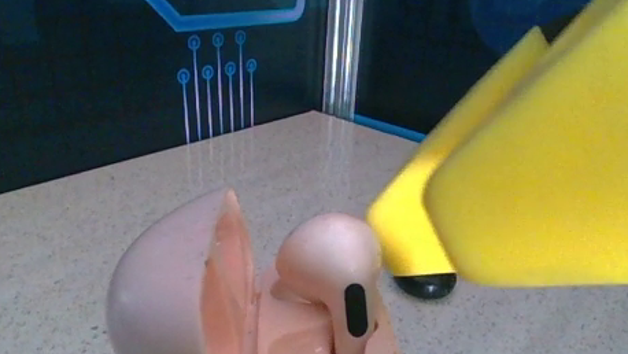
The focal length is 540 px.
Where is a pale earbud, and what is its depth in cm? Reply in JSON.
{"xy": [329, 260], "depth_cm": 7.7}
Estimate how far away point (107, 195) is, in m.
0.54
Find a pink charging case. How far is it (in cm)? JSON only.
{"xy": [210, 342], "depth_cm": 6.3}
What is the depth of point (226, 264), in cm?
8.3
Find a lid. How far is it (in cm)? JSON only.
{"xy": [180, 314], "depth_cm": 6.0}
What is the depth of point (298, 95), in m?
0.82
